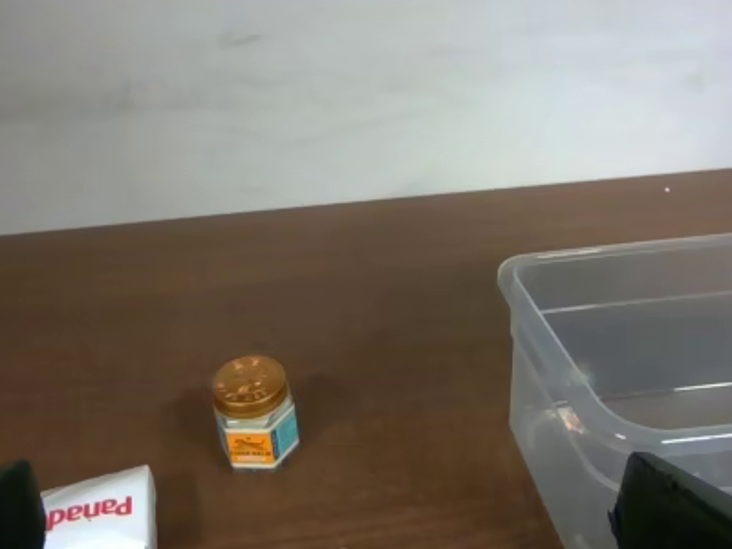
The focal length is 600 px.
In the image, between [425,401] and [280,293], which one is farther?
[280,293]

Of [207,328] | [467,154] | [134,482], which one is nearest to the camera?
[134,482]

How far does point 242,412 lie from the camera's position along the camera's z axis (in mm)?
289

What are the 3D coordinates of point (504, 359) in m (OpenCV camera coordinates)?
(0.089, 0.055, 0.388)

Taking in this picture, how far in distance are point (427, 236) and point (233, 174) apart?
8.19 inches

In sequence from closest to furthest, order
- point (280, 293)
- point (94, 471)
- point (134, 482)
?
point (134, 482)
point (94, 471)
point (280, 293)

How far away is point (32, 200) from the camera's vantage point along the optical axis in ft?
1.921

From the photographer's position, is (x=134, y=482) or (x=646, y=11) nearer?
(x=134, y=482)

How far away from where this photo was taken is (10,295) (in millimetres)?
488

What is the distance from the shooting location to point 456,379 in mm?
372

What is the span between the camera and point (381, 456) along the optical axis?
0.320 m

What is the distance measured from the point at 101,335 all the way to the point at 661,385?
0.374 meters

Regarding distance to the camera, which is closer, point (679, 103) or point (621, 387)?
point (621, 387)

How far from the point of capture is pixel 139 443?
0.334 metres

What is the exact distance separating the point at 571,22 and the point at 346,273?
0.326m

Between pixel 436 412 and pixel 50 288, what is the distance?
354 mm

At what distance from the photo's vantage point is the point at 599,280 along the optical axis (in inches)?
11.92

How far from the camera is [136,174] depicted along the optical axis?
586 millimetres

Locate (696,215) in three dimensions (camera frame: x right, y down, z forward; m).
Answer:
(0.302, -0.054, 0.558)

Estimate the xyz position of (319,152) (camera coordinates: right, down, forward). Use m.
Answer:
(-0.048, -0.122, 0.598)

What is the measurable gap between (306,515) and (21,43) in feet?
1.611

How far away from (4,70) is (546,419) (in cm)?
55.1

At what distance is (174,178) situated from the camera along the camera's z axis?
59.3 cm
